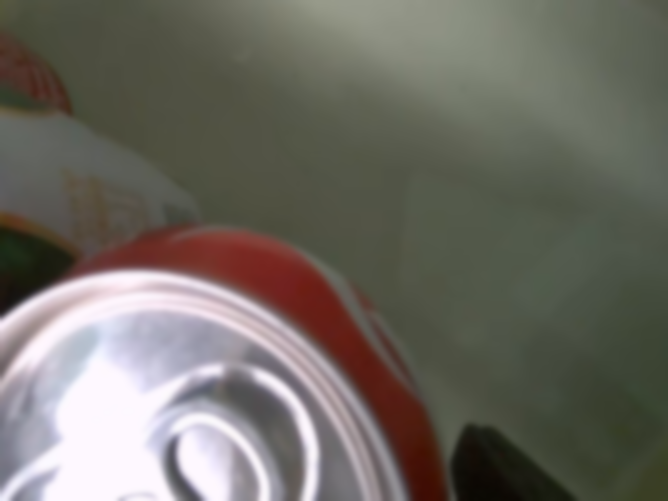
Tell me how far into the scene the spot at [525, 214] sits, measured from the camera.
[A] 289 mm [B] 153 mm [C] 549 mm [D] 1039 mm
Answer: [B]
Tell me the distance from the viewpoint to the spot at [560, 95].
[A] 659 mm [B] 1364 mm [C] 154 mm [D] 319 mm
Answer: [C]
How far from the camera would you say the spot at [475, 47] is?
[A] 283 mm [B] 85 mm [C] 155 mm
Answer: [C]
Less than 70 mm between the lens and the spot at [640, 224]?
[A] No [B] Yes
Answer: [A]
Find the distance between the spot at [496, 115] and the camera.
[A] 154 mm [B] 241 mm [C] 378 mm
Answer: [A]
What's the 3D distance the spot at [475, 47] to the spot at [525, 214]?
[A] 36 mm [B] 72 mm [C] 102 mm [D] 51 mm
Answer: [D]
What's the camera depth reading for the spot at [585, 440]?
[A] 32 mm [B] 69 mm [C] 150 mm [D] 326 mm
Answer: [C]
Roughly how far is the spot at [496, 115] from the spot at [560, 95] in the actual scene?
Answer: 18 mm
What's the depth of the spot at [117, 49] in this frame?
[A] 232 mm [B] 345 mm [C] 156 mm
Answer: [C]
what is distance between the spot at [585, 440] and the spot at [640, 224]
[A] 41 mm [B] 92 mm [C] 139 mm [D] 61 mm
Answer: [D]
